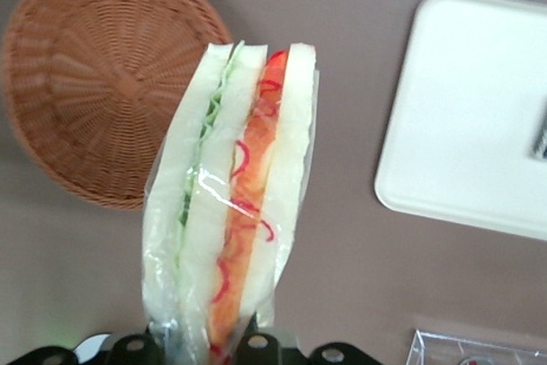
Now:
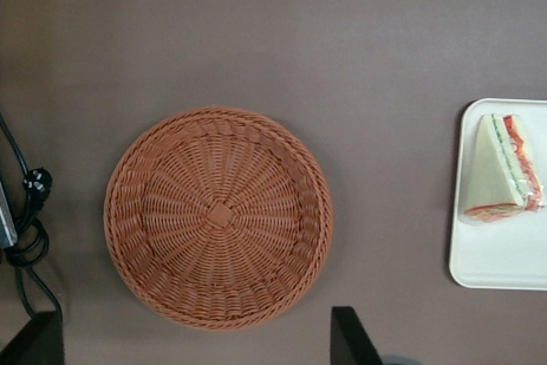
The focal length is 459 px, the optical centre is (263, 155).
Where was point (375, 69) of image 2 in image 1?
out of view
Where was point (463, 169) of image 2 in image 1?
[410, 75]
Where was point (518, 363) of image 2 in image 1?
[435, 298]
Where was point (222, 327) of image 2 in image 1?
[115, 205]
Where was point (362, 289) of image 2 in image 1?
hidden
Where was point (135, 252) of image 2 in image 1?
[34, 114]
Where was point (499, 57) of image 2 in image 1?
out of view
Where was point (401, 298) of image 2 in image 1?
[317, 209]
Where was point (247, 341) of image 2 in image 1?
hidden
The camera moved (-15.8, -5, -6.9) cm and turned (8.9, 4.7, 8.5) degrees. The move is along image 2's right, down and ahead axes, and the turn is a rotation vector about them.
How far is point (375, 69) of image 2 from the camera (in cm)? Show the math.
Match in image 1: out of view, so can't triangulate
Estimated depth ~ 61.9 cm
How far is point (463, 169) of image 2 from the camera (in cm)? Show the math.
Match in image 1: (410, 75)
Lens distortion: small
With the camera's turn undone = (410, 75) rotated by (-8.9, -4.7, -8.5) degrees = (360, 131)
Parallax in x = 360 - 463 = -103 px
Pixels from centre = 360 - 263 = 97 px
Depth = (focal length * move right - pixels from centre * move ahead) / parallax = (459 * (-15.8) - 97 * (-6.9)) / (-103) = (-7252.2 - (-669.3)) / (-103) = -6582.9 / (-103) = 63.9 cm
